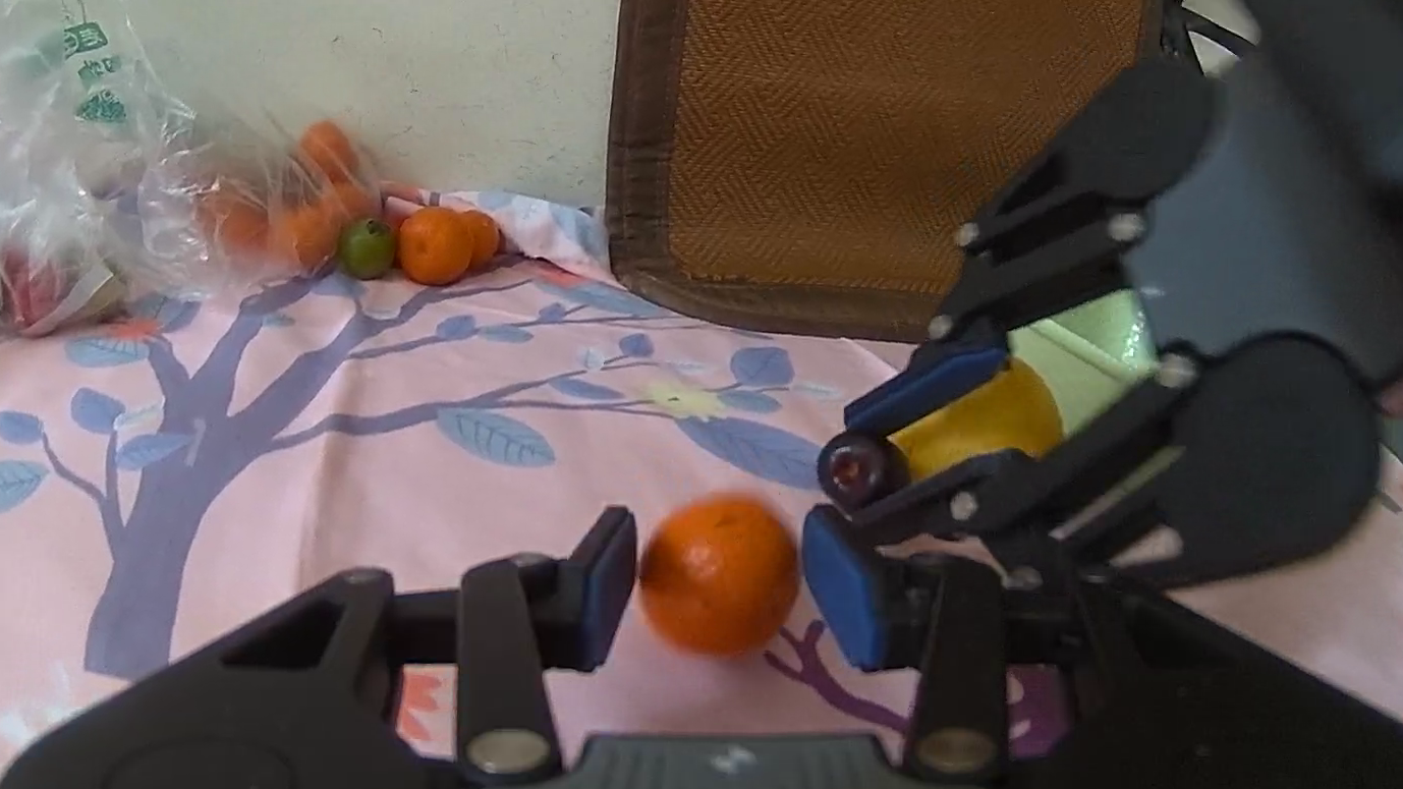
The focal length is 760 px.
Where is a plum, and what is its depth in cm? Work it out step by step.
Location: (856, 469)
Edges: (821, 485), (898, 448)
Apparent span = √((898 - 821)² + (485 - 448)²) = 85 px
Actual span ≈ 2.6 cm
Depth = focal length × actual span / apparent span = 760 × 2.6 / 85 = 23.2 cm
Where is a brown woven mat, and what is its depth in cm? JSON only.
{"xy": [896, 54], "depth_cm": 43.0}
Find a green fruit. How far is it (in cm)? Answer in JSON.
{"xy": [366, 249], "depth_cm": 32.8}
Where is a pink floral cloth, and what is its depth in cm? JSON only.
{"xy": [356, 463], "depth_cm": 20.7}
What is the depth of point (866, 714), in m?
0.169
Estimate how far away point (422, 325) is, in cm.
30.4
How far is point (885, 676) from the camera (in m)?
0.182
